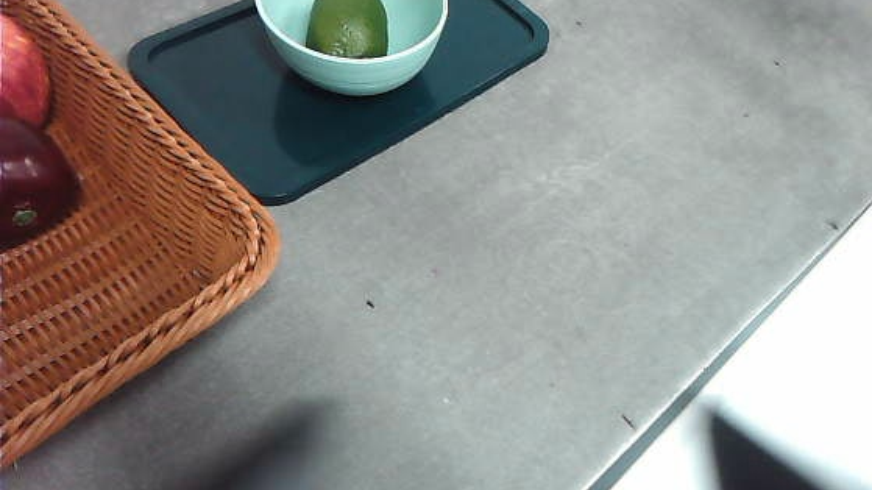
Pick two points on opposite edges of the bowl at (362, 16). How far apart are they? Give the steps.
Real size ≈ 12.0 cm
Opposite edges: (261, 16), (446, 16)
Size in the image = 446 − 261 = 185 px
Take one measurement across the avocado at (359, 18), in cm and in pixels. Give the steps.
Real size ≈ 4.9 cm
Opposite edges: (311, 18), (386, 18)
Size in the image = 386 − 311 = 75 px
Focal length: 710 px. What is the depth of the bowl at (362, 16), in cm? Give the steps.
Depth = focal length × real size / size in the image = 710 × 12.0 / 185 = 46.1 cm
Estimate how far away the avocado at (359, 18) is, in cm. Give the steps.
Depth = focal length × real size / size in the image = 710 × 4.9 / 75 = 46.4 cm
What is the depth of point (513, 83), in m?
0.523
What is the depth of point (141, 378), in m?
0.359
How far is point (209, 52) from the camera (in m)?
0.492
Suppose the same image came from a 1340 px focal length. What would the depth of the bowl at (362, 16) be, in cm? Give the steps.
Depth = focal length × real size / size in the image = 1340 × 12.0 / 185 = 86.9 cm
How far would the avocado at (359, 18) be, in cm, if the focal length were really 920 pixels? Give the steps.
Depth = focal length × real size / size in the image = 920 × 4.9 / 75 = 60.1 cm
